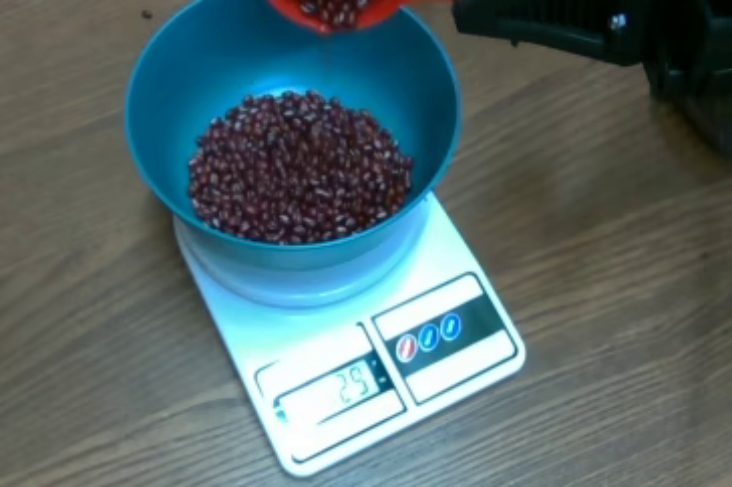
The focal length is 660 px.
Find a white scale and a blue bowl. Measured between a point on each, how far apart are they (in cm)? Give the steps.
White scale: pixel (373, 339), depth ~ 36.6 cm
Blue bowl: pixel (230, 53), depth ~ 37.5 cm
Gap in the image plane ~ 18.3 cm
Depth gap = 37.5 - 36.6 = 0.9 cm
Distance = sqrt(gap in the image plane**2 + depth gap**2) = sqrt(18.3**2 + 0.9**2) = 18.3 cm
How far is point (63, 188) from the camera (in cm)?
42.6
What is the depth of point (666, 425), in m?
0.370
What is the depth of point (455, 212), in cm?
42.0
